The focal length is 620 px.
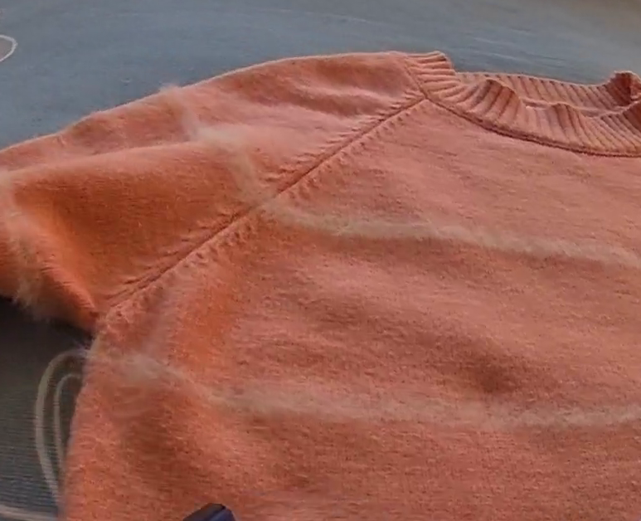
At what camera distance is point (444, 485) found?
0.561ft

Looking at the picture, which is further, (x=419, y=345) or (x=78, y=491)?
(x=419, y=345)

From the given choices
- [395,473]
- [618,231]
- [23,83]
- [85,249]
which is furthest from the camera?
[23,83]

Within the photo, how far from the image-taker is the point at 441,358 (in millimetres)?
206

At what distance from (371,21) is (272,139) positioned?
0.20 meters

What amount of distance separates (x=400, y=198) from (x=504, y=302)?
66 millimetres

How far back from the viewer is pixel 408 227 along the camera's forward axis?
254mm

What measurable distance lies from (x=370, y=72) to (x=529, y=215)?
0.426ft

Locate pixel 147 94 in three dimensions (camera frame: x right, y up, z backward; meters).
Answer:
(-0.095, 0.091, -0.319)

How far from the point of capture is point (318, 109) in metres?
0.32

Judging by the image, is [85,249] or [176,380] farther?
[85,249]

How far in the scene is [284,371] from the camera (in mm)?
195

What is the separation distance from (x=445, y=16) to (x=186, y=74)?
0.744 feet

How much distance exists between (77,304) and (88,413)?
0.130 feet

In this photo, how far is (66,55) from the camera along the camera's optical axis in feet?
1.16

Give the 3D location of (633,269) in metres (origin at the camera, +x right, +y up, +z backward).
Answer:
(0.141, -0.001, -0.257)

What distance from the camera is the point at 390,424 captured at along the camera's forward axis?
185 mm

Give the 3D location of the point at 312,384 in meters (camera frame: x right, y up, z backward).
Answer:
(-0.003, -0.039, -0.193)

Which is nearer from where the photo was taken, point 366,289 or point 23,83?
point 366,289

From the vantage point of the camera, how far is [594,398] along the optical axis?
20.0 cm

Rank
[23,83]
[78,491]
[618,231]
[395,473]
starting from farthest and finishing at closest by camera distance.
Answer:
[23,83]
[618,231]
[395,473]
[78,491]

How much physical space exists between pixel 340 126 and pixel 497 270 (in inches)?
4.29

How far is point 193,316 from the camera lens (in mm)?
202
